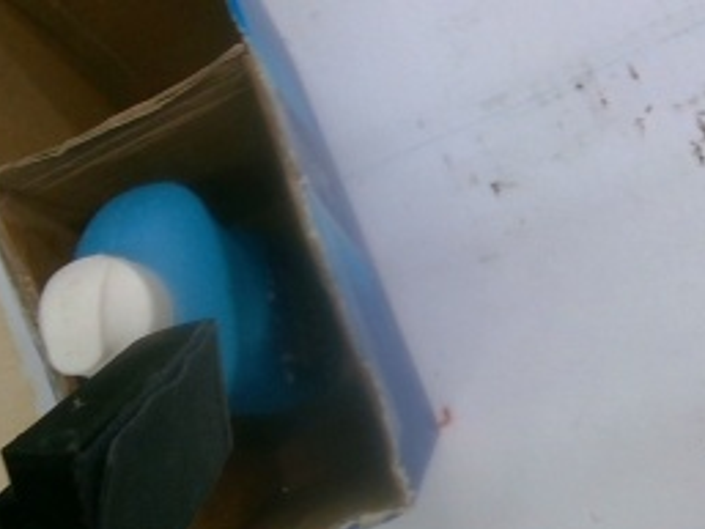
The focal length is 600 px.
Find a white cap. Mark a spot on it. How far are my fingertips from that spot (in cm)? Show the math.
Where the fingertips would meet: pixel (469, 363), depth ~ 11.2 cm
White cap: pixel (168, 311), depth ~ 17.0 cm
Ahead = object depth - fingertip depth = 17.0 - 11.2 = 5.8 cm
Right of the fingertips ~ -8.0 cm
Down from the fingertips ~ -1.2 cm
Straight-line distance = sqrt(ahead**2 + right**2 + down**2) = sqrt(5.8**2 + (-8.0)**2 + (-1.2)**2) = 10.0 cm
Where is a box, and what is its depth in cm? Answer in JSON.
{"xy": [363, 341], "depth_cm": 18.5}
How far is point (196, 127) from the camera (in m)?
0.211
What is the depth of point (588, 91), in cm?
34.1
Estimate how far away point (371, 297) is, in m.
0.265
